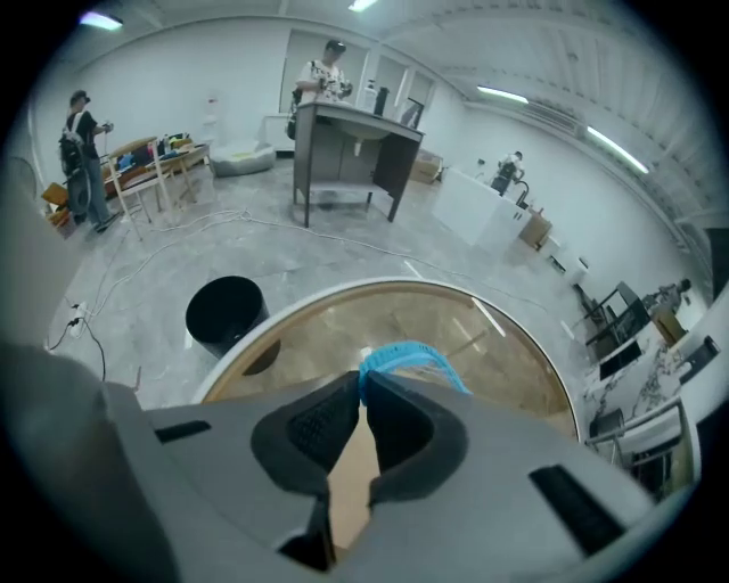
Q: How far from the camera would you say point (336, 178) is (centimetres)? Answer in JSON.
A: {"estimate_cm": 130.5}
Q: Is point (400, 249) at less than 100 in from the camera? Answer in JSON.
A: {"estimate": true}
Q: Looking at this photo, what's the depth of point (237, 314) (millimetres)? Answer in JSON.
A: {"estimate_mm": 512}
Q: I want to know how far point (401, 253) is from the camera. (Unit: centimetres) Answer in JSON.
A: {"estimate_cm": 112.4}
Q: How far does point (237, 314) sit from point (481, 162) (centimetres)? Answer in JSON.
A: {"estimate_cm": 570.5}
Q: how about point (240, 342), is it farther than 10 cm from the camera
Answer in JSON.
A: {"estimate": true}
